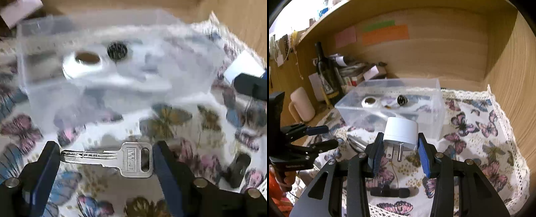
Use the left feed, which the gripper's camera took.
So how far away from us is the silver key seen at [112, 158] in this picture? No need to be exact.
12 cm
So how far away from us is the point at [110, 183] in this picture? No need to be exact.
17 cm
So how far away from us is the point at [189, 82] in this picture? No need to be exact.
25 cm
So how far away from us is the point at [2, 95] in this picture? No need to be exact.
21 cm
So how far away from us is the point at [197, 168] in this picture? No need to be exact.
20 cm
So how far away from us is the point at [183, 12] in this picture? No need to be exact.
49 cm
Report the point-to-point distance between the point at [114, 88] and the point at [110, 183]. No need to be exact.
9 cm
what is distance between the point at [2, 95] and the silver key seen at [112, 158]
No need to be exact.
19 cm
